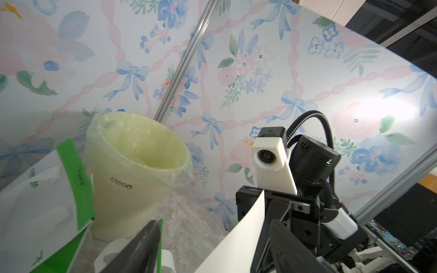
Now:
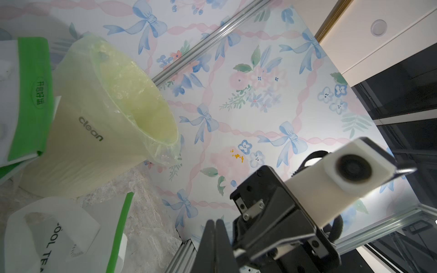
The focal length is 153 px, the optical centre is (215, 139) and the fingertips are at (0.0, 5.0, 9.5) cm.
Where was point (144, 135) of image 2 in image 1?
[157, 170]
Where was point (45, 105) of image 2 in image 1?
[86, 184]
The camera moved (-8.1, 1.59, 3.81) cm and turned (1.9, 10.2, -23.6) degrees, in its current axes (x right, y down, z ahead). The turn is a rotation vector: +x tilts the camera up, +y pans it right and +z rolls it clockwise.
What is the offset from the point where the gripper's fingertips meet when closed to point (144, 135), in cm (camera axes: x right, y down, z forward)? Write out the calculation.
In image 1: (157, 170)
Lens distortion: small
With the camera's turn undone = (157, 170) rotated by (-1.9, -10.2, 23.6) degrees = (114, 144)
Shift in x = 114 - 144 = -30 px
Pixels from centre = 114 - 215 = -101 px
Depth = (focal length × move right - pixels from centre × move ahead) / shift = (153 × (-8.1) - (-101) × 3.81) / (-30) = (-1239.3 - (-384.81)) / (-30) = -854.49 / (-30) = 28.5 cm
Right of the camera = (x - centre x) × depth / focal length = (144 - 215) × 28.5 / 153 = -13.2 cm
Down from the camera = (y - centre y) × depth / focal length = (135 - 139) × 28.5 / 153 = -0.7 cm
Offset = (right, down, depth) - fingertips = (-13.2, -0.7, 28.5) - (0.0, 5.0, 9.5) = (-13.2, -5.7, 19.0) cm
Between the fingers? no
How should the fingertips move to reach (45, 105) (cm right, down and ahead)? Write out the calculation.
In image 1: (86, 184)
Lens distortion: small
With the camera's turn undone = (86, 184) rotated by (-1.9, -10.2, 23.6) degrees = (19, 126)
Shift in x = 19 - 45 = -26 px
Pixels from centre = 19 - 215 = -196 px
Depth = (focal length × move right - pixels from centre × move ahead) / shift = (153 × (-8.1) - (-196) × 3.81) / (-26) = (-1239.3 - (-746.76)) / (-26) = -492.54 / (-26) = 18.9 cm
Right of the camera ≈ -21.0 cm
Down from the camera ≈ -4.0 cm
Offset = (right, down, depth) - fingertips = (-21.0, -4.0, 18.9) - (0.0, 5.0, 9.5) = (-21.0, -9.0, 9.4) cm
Between the fingers? no
